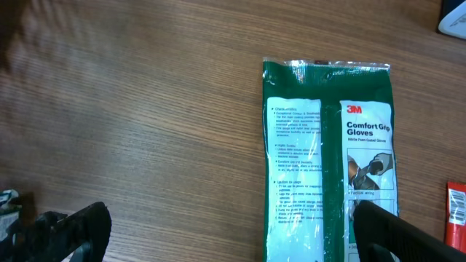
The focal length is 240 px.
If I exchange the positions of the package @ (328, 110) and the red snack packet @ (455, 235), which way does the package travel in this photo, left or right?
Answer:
Right
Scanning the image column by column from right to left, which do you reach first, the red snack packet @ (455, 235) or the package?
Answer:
The red snack packet
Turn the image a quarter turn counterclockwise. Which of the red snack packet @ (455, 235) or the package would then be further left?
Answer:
The package
